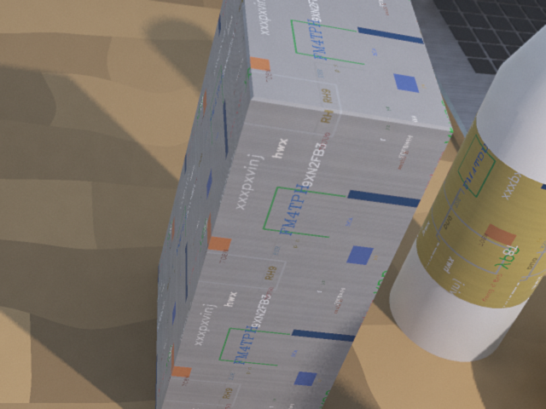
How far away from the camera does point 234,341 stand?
1.170 feet

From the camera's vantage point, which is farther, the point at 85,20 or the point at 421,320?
the point at 85,20

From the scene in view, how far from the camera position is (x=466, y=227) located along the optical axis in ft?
1.373

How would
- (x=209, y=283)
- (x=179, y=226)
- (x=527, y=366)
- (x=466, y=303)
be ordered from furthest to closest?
(x=527, y=366) → (x=466, y=303) → (x=179, y=226) → (x=209, y=283)

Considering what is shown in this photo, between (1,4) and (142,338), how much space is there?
264mm

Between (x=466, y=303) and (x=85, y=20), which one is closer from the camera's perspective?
(x=466, y=303)

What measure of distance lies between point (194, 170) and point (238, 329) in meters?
0.068

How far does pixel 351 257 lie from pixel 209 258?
0.049m

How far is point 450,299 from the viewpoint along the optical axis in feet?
1.447

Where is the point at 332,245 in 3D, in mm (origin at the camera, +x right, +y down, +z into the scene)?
(20, 14, 325)

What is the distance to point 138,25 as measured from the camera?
0.607 meters

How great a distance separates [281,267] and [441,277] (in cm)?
13.1

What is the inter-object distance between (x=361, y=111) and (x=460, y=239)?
0.497 feet

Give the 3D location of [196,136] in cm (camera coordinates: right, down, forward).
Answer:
(-3.1, -2.7, 38.6)

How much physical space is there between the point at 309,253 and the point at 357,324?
0.143 ft

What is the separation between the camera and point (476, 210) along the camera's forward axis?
0.411 meters

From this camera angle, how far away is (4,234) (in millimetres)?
453

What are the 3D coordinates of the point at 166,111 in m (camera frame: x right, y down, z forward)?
(-0.061, -0.053, 0.551)

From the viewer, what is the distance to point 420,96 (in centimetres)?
30.3

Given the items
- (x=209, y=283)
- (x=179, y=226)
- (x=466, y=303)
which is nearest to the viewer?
(x=209, y=283)

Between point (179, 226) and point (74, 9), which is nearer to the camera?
point (179, 226)

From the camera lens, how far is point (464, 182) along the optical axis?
41.4 cm

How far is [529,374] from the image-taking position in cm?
47.0
